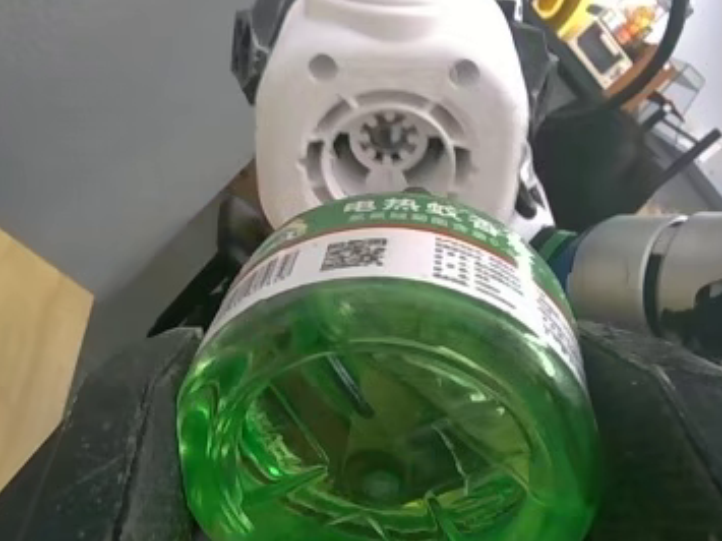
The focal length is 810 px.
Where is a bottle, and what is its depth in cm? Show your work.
Pixel: (387, 436)
Endpoints: (180, 430), (585, 392)
Span in pixels = √((585 - 180)² + (430 - 392)²) = 407 px
Physical span ≈ 4.1 cm
Depth = focal length × physical span / span in pixels = 810 × 4.1 / 407 = 8.2 cm
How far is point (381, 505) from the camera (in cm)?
8.9
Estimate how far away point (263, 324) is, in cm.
8.0
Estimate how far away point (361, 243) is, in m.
0.086
